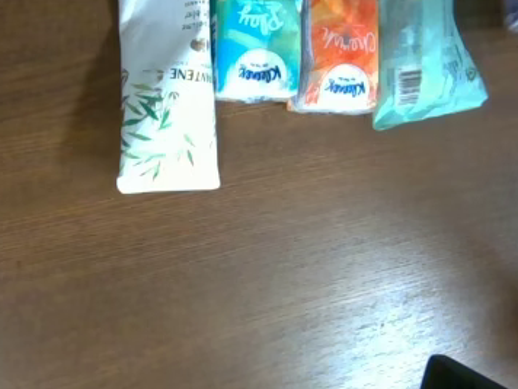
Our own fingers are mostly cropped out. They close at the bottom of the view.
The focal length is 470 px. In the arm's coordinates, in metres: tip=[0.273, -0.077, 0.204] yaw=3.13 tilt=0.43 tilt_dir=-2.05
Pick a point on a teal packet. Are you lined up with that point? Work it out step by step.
Teal packet: at (429, 76)
Where the gripper would land: (121, 245)
Error right in the image ≈ 0.198 m
Error up in the image ≈ 0.112 m
Image right, in the arm's axes = (cos(yaw), sin(yaw)) = (cos(3.13), sin(3.13)) = (-1.000, 0.012)
Image up, in the arm's axes = (-sin(yaw), cos(yaw)) = (-0.012, -1.000)
Move = error right × image right + error up × image up = 0.198 × (-1.000, 0.012) + 0.112 × (-0.012, -1.000) = (-0.199, -0.110) m
Target = tip + move = (0.273, -0.077) + (-0.199, -0.110) = (0.074, -0.187) m
Length of the move = √((-0.199)² + (-0.110)²) = 0.227 m
Lined up (within 0.02 m)? 0.227 ≥ 0.02, so no
